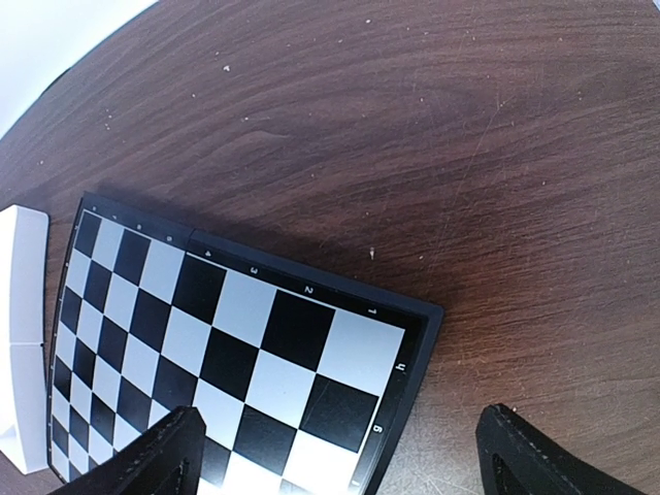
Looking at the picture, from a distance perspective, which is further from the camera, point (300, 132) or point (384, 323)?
point (300, 132)

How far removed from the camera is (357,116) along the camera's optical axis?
18.9 centimetres

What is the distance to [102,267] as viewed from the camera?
0.699 ft

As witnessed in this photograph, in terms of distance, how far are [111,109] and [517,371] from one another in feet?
1.222

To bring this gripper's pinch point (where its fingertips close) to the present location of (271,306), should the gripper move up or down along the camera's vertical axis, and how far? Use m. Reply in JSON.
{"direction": "up", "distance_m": 0.024}

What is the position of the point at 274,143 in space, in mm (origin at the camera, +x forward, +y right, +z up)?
(202, -36, 61)

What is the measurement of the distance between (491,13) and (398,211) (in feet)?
0.480

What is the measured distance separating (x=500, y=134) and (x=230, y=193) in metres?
0.158

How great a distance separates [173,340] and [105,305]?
72 mm

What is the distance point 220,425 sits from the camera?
6.57 inches

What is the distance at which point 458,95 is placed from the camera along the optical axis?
17.3 cm

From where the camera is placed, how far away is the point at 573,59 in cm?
15.4

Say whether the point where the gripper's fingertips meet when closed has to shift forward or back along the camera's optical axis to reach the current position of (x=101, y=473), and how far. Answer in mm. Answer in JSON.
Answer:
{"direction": "back", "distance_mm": 39}

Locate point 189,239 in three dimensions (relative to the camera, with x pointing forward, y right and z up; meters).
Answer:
(0.190, -0.084, 0.003)

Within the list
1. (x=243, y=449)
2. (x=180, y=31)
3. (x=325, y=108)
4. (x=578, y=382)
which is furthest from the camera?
(x=180, y=31)

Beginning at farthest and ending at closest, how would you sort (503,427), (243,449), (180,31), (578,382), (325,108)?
(180,31) → (325,108) → (243,449) → (578,382) → (503,427)

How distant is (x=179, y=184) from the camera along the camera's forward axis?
0.723 ft

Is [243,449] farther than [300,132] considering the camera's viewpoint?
No

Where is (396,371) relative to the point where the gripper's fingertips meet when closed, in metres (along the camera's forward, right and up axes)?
(0.054, 0.025, -0.001)

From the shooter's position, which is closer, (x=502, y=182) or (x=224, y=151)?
(x=502, y=182)

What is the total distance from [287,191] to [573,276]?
0.520 ft

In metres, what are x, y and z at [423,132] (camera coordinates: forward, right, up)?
(0.176, 0.047, 0.060)

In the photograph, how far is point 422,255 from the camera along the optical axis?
0.548 ft

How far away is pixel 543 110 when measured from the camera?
0.157 m

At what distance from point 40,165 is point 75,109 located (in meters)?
0.083

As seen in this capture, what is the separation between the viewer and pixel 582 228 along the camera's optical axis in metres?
0.144

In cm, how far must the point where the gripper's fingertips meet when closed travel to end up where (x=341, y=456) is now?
7.1
